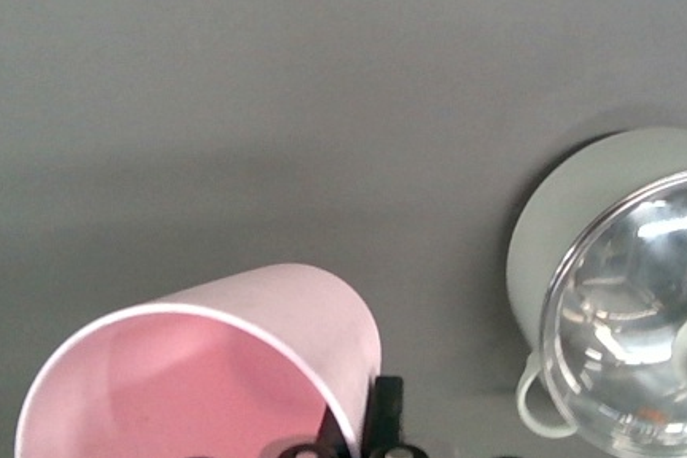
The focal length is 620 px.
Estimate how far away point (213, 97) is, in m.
0.517
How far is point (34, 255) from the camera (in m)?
0.557
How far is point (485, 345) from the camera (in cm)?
60.8
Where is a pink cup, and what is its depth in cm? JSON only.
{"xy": [223, 369], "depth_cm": 19.6}
